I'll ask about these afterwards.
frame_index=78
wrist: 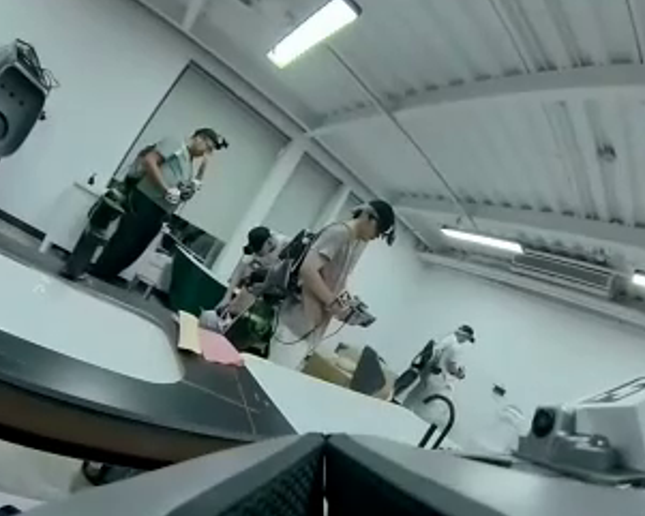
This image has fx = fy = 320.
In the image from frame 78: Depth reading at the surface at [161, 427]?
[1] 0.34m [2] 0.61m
1
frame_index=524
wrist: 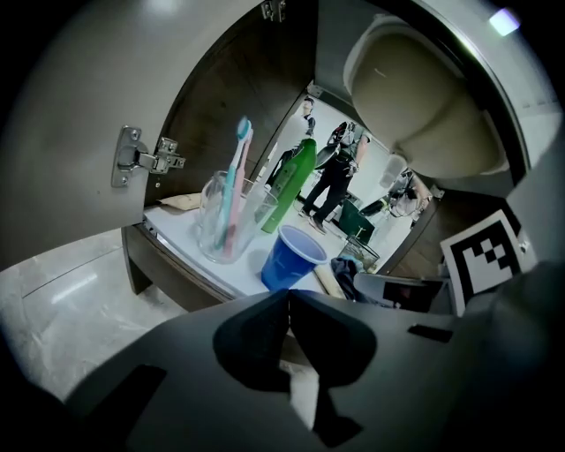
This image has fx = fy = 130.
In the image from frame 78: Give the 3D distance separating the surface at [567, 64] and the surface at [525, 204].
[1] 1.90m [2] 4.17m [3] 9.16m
1
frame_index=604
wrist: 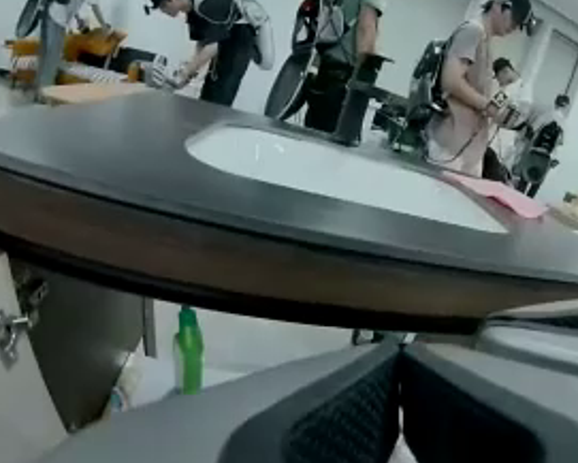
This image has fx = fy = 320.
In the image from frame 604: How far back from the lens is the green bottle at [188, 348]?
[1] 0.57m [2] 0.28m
1
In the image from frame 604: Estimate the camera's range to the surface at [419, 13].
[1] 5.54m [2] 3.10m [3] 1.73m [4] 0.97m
2
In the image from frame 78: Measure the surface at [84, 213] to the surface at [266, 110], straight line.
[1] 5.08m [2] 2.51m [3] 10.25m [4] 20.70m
2
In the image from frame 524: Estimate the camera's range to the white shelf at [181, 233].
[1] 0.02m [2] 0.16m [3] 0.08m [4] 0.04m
2
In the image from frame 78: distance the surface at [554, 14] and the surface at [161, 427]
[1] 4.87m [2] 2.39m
2
